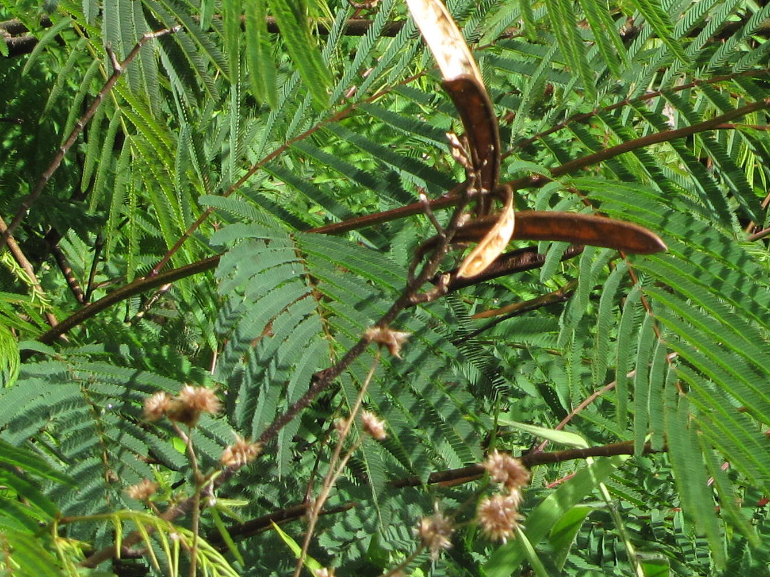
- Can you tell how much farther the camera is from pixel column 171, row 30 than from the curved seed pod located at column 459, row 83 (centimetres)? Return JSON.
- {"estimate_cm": 36.6}
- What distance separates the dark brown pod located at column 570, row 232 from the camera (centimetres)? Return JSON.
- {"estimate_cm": 99.6}
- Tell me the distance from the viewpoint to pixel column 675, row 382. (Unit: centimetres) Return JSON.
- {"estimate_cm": 105.6}
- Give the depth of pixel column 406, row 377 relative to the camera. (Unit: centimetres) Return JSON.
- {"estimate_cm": 113.6}
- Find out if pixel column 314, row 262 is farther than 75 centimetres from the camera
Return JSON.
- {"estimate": true}
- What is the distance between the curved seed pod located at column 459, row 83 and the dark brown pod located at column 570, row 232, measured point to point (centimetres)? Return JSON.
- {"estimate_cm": 7.5}
